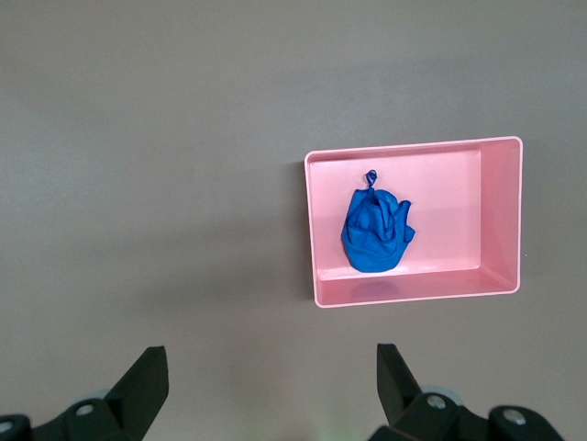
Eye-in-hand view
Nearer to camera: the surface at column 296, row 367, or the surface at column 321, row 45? the surface at column 321, row 45
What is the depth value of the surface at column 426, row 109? 23.4 in
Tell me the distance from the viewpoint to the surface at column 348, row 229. 24.5 in
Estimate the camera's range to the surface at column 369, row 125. 23.6 in
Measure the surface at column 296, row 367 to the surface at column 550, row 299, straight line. 19.3 in
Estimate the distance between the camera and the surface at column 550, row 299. 25.5 in
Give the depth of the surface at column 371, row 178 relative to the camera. 24.0 in
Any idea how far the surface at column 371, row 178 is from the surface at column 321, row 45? 9.2 in
